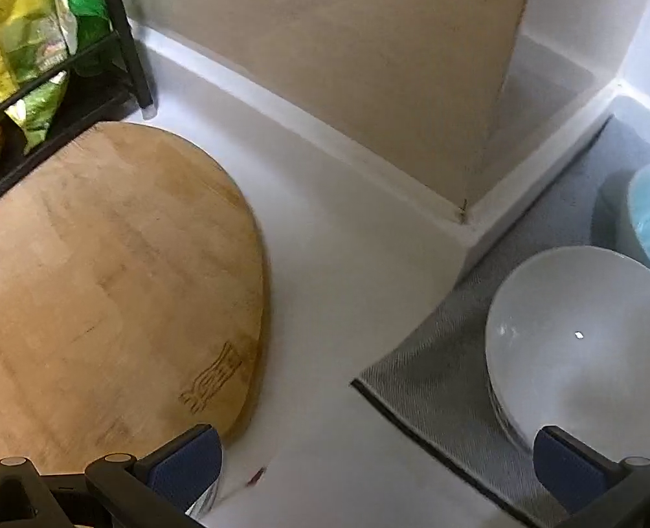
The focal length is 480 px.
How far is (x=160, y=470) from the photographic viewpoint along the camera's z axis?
0.097 meters

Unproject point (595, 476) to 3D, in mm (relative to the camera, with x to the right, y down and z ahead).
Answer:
(59, 46, 87)

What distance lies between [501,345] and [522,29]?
124mm

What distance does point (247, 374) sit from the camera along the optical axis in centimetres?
22.8

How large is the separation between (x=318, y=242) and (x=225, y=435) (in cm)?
12.3

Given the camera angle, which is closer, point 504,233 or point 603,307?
point 603,307

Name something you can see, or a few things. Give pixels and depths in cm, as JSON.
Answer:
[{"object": "rounded wooden cutting board", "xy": [64, 302], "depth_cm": 25.4}]

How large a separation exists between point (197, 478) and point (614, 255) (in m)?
0.206

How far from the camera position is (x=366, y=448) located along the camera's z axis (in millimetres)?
215

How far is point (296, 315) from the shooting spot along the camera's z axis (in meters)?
0.259

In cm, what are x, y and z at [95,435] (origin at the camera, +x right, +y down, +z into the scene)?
(-11.7, 8.1, 21.1)

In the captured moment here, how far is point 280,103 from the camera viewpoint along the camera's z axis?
0.282 m

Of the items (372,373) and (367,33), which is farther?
(372,373)

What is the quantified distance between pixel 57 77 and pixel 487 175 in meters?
0.315

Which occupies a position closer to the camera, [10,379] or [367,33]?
[367,33]

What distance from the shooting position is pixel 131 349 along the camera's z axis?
23.6cm

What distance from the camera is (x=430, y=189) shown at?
23.6 cm

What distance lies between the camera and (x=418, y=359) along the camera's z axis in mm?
237
